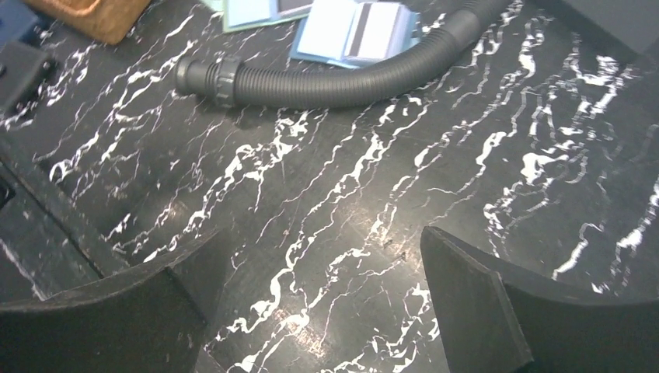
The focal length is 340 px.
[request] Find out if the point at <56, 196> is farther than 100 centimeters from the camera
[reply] no
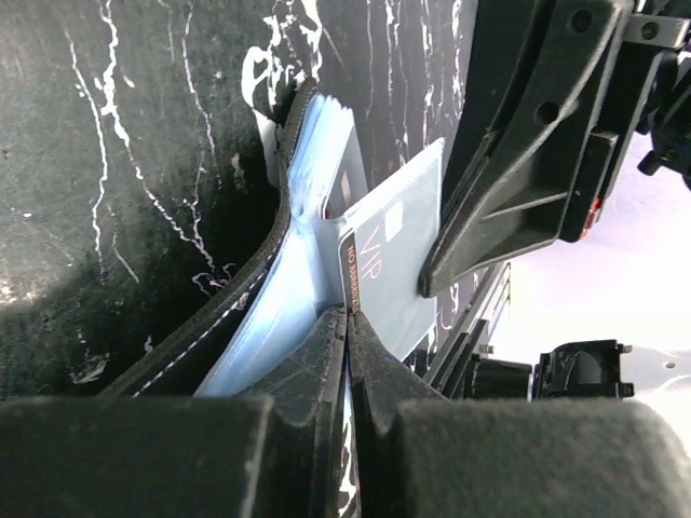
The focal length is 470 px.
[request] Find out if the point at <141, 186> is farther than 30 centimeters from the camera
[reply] no
